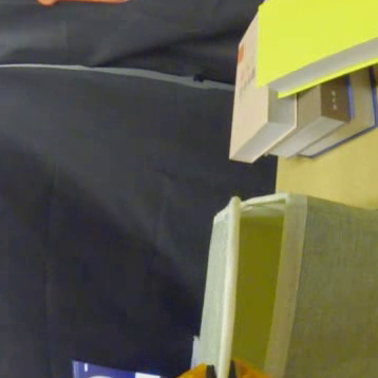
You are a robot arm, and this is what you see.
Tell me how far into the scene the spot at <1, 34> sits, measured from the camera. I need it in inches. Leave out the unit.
30.4
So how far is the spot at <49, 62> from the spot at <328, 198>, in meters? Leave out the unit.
0.912
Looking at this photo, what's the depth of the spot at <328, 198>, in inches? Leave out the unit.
17.4
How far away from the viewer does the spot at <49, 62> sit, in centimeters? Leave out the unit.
91.7
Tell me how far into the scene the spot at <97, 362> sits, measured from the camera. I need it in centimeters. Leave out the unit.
100.3
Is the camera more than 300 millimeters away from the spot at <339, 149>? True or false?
true
